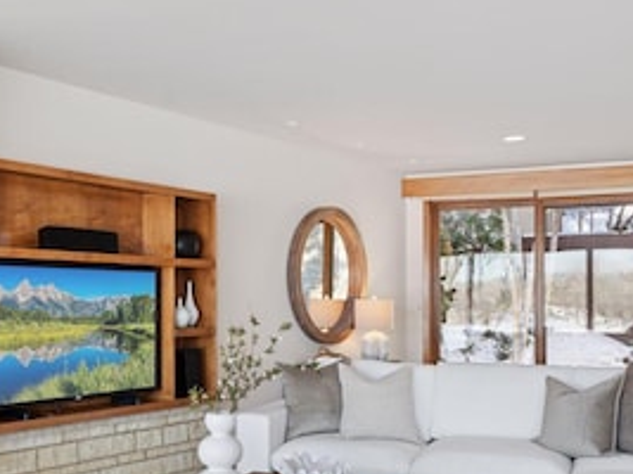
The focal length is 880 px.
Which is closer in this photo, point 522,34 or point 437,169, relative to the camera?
point 522,34

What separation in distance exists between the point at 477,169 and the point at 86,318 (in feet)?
14.9

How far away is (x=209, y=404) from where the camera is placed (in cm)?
542

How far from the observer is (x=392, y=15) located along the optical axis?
380cm

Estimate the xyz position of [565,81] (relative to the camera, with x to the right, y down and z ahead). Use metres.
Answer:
(1.33, -0.82, 4.96)

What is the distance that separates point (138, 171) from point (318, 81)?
49.3 inches

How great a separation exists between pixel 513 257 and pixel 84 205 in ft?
15.0

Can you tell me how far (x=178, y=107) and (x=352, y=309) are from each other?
8.55 ft

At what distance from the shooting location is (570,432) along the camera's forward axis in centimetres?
450

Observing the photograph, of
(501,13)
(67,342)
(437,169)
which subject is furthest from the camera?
(437,169)

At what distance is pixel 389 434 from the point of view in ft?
15.9

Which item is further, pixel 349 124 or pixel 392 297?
pixel 392 297

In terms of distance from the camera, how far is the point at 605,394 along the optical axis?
456cm

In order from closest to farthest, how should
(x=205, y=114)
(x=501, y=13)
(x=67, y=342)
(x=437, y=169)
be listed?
1. (x=501, y=13)
2. (x=67, y=342)
3. (x=205, y=114)
4. (x=437, y=169)

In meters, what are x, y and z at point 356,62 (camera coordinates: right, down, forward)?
(0.19, -0.86, 4.53)

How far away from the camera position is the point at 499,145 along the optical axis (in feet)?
22.7

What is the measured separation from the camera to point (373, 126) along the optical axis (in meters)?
6.15

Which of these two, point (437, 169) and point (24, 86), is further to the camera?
point (437, 169)

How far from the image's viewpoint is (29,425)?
4.13 metres

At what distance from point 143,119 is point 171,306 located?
1.17 metres

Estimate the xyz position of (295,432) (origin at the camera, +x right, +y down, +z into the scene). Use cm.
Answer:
(-12, 111, 488)

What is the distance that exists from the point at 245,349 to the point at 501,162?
305 cm

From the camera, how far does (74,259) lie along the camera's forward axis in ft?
14.7
